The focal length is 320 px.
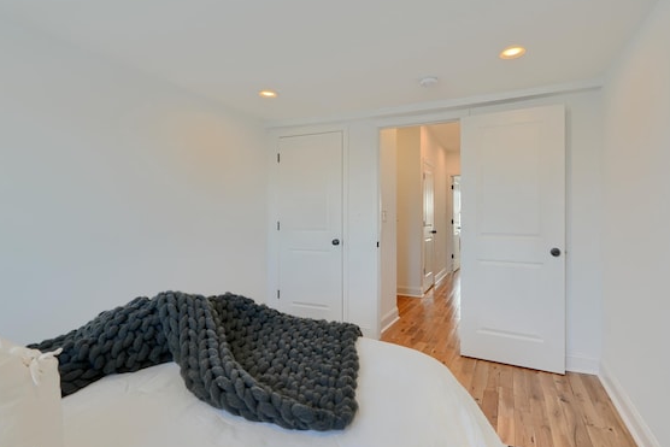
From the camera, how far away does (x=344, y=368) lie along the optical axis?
3.20 feet

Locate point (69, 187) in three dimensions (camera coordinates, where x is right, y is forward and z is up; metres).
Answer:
(-1.52, 1.86, 0.21)

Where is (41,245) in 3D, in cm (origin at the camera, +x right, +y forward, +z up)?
(-157, 175, -11)

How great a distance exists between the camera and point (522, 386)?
2195 mm

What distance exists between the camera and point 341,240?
3.17m

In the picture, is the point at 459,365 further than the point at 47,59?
Yes

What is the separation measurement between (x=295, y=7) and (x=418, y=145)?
330 centimetres

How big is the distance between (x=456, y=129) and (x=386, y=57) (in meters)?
3.14

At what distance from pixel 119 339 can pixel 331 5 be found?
159 centimetres

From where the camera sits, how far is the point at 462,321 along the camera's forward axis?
2690mm

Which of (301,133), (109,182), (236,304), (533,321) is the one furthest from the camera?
(301,133)

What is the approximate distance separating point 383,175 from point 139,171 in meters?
2.15

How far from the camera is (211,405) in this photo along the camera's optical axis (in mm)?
842

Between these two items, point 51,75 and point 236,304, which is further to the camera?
point 51,75

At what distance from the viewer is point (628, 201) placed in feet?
5.90

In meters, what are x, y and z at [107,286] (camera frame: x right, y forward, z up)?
(-1.42, 2.04, -0.39)

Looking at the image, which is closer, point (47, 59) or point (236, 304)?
point (236, 304)

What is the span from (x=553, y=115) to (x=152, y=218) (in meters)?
3.03

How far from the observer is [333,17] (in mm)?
1567

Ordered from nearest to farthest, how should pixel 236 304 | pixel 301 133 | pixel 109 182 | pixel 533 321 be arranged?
1. pixel 236 304
2. pixel 109 182
3. pixel 533 321
4. pixel 301 133

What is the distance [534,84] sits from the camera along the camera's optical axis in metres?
2.35

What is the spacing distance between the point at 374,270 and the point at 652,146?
2.09 metres

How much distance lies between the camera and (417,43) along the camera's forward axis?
1795 millimetres
